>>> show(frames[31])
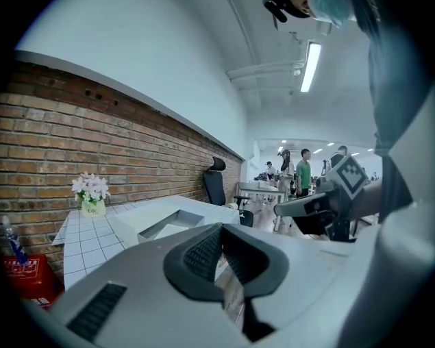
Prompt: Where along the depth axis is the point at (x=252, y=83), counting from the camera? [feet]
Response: The depth of the point at (x=252, y=83) is 5.9 ft.

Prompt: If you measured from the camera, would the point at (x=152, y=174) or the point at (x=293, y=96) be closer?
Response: Looking at the point at (x=152, y=174) and the point at (x=293, y=96), what sits nearer the lens is the point at (x=152, y=174).

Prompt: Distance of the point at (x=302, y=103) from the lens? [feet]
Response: The image puts the point at (x=302, y=103) at a depth of 7.0 ft.

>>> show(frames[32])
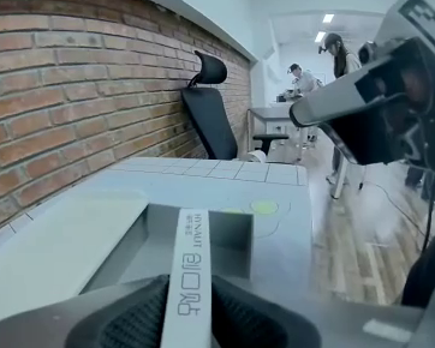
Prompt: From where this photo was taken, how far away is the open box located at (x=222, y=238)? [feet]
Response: In this image, the depth of the open box located at (x=222, y=238) is roughly 0.7 ft.

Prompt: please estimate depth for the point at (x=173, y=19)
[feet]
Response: The range from the camera to the point at (x=173, y=19) is 2.8 ft.

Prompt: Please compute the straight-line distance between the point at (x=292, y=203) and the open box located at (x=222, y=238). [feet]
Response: distance from the point at (x=292, y=203) to the open box located at (x=222, y=238) is roughly 0.6 ft

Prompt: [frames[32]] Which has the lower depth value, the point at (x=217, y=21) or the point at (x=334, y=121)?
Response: Of the point at (x=334, y=121) and the point at (x=217, y=21), the one nearer the lens is the point at (x=334, y=121).

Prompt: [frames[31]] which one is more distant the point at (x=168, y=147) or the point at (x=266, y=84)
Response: Of the point at (x=168, y=147) and the point at (x=266, y=84), the more distant from the viewpoint is the point at (x=266, y=84).

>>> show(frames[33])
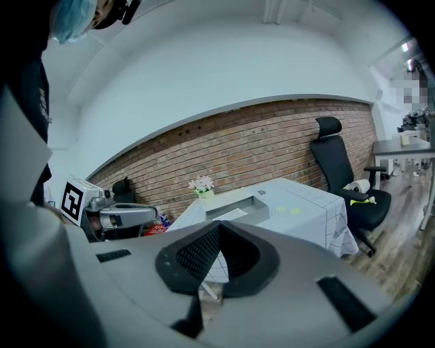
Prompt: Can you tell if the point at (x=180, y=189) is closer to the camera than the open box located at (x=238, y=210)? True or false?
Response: False

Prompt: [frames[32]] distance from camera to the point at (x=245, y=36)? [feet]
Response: The point at (x=245, y=36) appears at a camera distance of 5.9 ft.

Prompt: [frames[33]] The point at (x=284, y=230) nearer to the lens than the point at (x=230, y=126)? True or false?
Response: True

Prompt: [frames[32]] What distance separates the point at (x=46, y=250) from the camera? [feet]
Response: The depth of the point at (x=46, y=250) is 0.4 ft.

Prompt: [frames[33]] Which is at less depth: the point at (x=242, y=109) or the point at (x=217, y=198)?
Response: Out of the point at (x=242, y=109) and the point at (x=217, y=198), closest to the camera is the point at (x=217, y=198).

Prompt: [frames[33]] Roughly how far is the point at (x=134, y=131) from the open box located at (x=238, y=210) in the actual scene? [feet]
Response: The direct distance between the point at (x=134, y=131) and the open box located at (x=238, y=210) works out to 3.8 ft.

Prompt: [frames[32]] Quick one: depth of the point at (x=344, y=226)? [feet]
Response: The estimated depth of the point at (x=344, y=226) from the camera is 4.3 ft.

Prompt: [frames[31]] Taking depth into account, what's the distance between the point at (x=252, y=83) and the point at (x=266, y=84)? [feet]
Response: Measured in 3D, the distance from the point at (x=252, y=83) to the point at (x=266, y=84) is 1.0 ft.

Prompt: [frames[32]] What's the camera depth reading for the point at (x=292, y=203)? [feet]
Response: The camera sees the point at (x=292, y=203) at a depth of 1.0 ft.

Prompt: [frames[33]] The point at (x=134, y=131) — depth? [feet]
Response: As far as I can tell, the point at (x=134, y=131) is 2.7 ft from the camera.

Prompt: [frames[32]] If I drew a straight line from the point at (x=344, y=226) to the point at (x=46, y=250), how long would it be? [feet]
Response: From the point at (x=344, y=226) to the point at (x=46, y=250) it is 5.6 ft.

